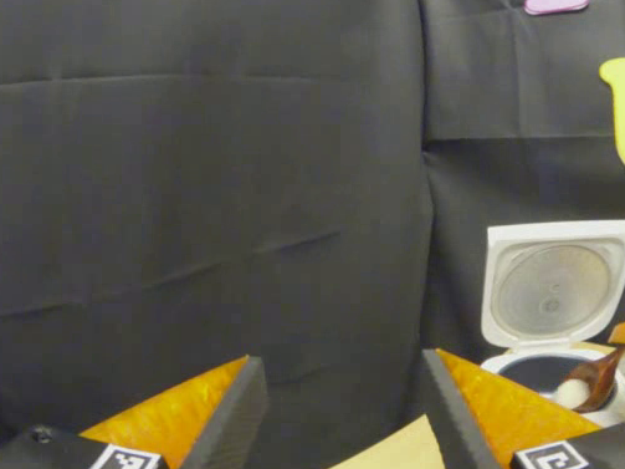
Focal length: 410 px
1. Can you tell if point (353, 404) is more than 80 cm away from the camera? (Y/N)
Y.
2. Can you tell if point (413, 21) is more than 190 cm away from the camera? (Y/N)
N.
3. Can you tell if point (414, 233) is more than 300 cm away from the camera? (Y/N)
N.
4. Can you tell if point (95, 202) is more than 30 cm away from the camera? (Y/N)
Y.
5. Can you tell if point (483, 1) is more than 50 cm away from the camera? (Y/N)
Y.
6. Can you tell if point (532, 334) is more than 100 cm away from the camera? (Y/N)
N.
